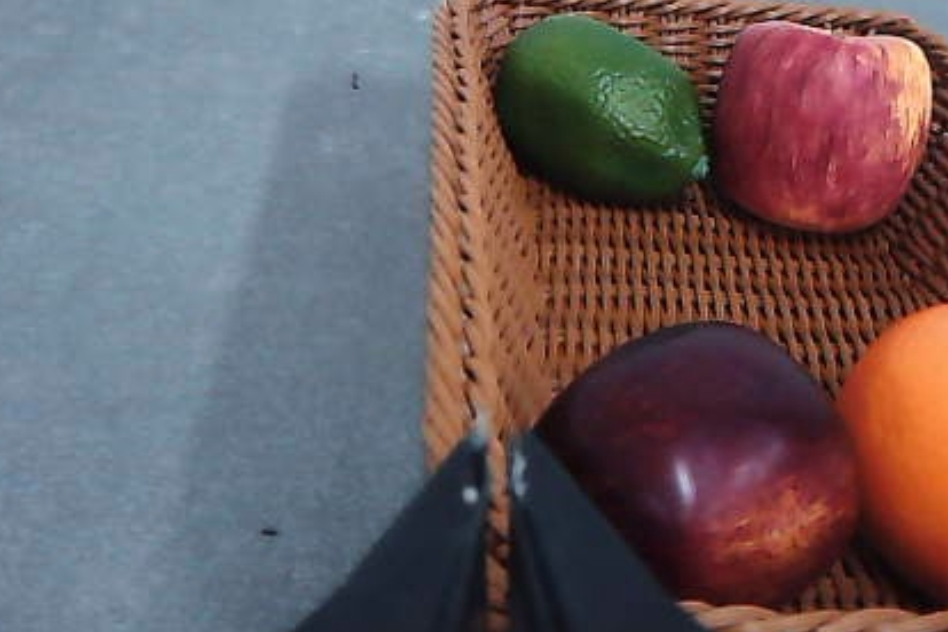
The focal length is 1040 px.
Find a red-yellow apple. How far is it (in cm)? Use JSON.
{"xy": [823, 115], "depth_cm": 33.2}
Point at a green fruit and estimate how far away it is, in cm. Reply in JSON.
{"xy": [598, 113], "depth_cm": 34.9}
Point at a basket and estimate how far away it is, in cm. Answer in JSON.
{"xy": [548, 275], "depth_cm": 33.6}
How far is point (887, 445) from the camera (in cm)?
22.4
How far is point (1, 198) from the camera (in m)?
0.36
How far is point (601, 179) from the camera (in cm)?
35.9
